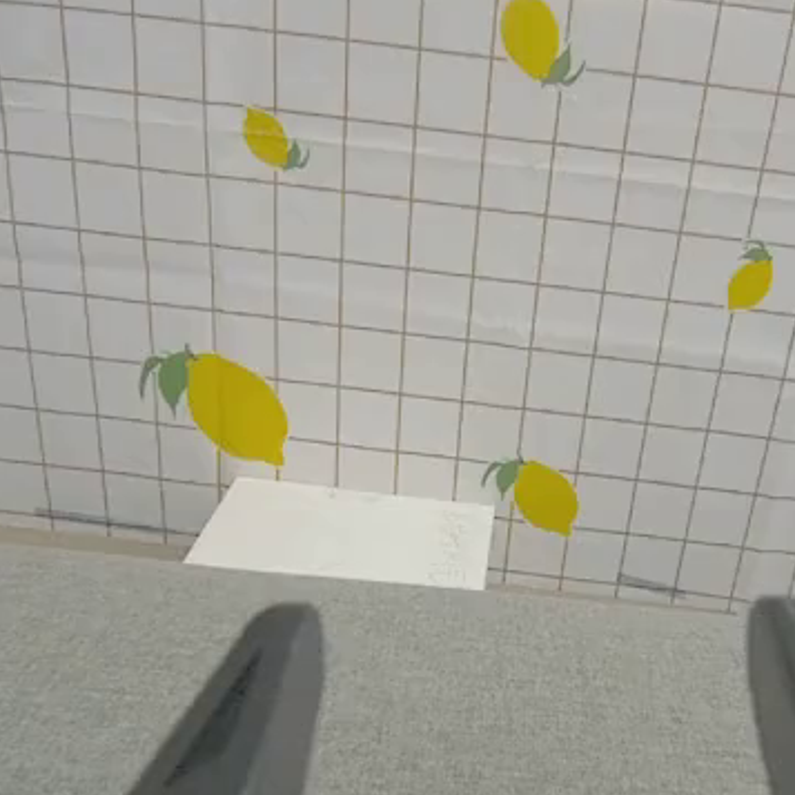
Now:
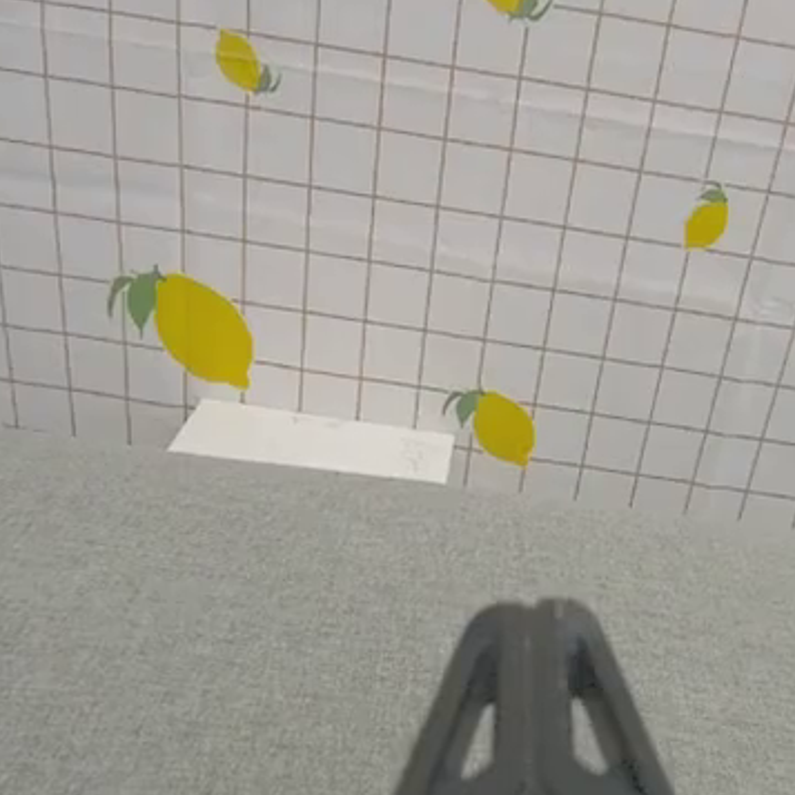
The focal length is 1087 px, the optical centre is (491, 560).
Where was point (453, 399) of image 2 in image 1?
[492, 470]
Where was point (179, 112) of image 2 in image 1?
[208, 191]
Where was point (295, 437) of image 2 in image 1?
[332, 514]
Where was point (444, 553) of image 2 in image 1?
[505, 684]
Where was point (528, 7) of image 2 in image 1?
[561, 72]
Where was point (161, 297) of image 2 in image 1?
[193, 376]
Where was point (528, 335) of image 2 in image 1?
[569, 402]
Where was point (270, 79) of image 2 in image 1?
[299, 154]
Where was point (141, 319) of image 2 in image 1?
[173, 399]
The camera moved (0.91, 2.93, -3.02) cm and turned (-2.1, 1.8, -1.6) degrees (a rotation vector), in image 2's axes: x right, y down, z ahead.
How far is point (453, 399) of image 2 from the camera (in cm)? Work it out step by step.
In image 1: (492, 470)
Lens distortion: small
Without the rotation = (492, 470) rotated by (2.1, -1.8, 1.6) degrees = (461, 429)
Parallax in y = 429 - 399 = 30 px
Pixels from centre = 429 - 560 = -131 px
Depth = (focal length × move down - pixels from centre × move ahead) / parallax = (1087 × 2.93 - (-131) × (-3.02)) / 30 = (3184.91 - 395.62) / 30 = 2789.29 / 30 = 93.0 cm
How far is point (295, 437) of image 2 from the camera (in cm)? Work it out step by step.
In image 1: (332, 514)
Lens distortion: small
Without the rotation = (332, 514) rotated by (2.1, -1.8, 1.6) degrees = (298, 469)
Parallax in y = 469 - 437 = 32 px
Pixels from centre = 469 - 560 = -91 px
Depth = (focal length × move down - pixels from centre × move ahead) / parallax = (1087 × 2.93 - (-91) × (-3.02)) / 32 = (3184.91 - 274.82) / 32 = 2910.09 / 32 = 90.9 cm
